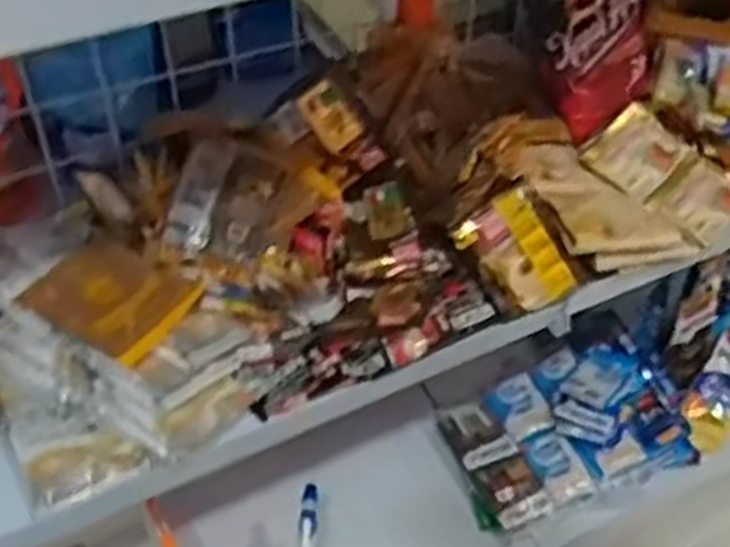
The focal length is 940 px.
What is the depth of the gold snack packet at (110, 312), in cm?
75.3
